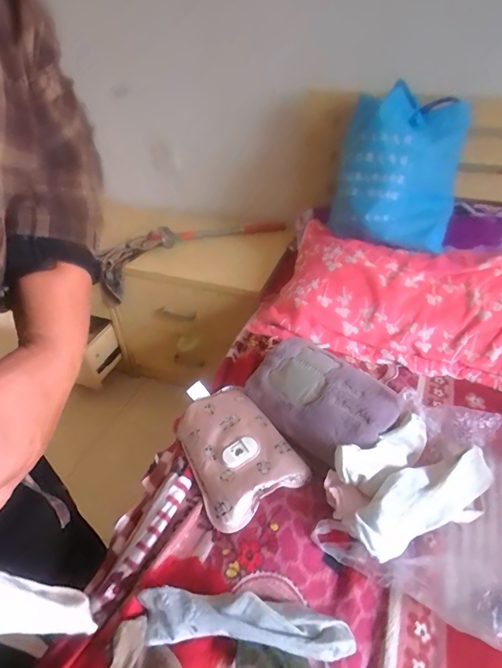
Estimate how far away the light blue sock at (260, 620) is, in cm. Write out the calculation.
Edge pixels: (148, 614), (351, 632)
Physical size ≈ 23.0 cm
Apparent size = √((351 - 148)² + (632 - 614)²) = 204 px
Focal length ≈ 390 px
Distance = focal length × physical size / apparent size = 390 × 23.0 / 204 = 44.0 cm
